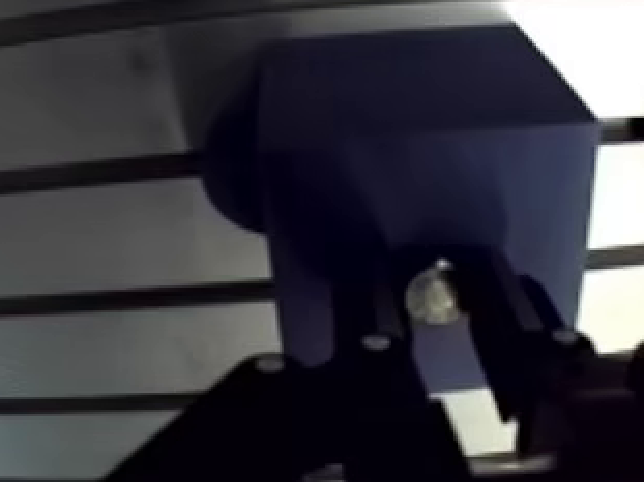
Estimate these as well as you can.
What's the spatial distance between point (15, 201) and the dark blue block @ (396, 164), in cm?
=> 13.9
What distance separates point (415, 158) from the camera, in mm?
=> 168
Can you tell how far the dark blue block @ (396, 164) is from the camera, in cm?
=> 16.9
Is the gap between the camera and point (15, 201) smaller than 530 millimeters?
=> Yep.
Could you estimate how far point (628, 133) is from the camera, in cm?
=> 24.8
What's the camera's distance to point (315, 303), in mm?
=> 185
